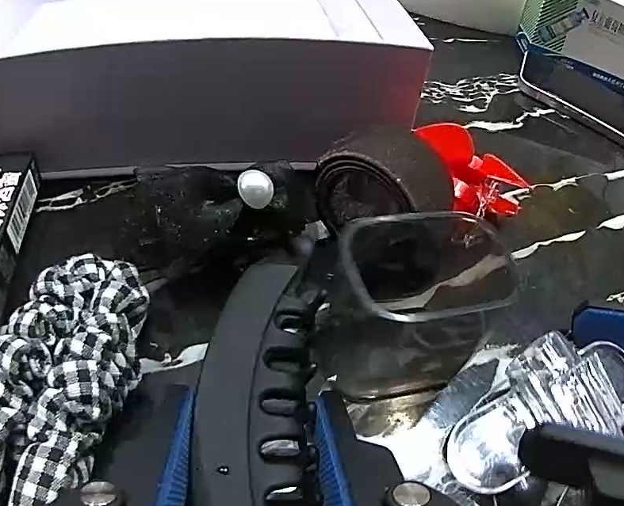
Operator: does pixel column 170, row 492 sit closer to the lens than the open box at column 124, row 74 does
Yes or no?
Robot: yes
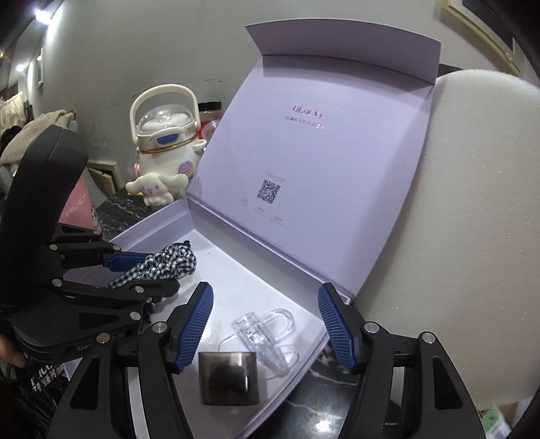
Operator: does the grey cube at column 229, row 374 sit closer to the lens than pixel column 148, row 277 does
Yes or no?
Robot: yes
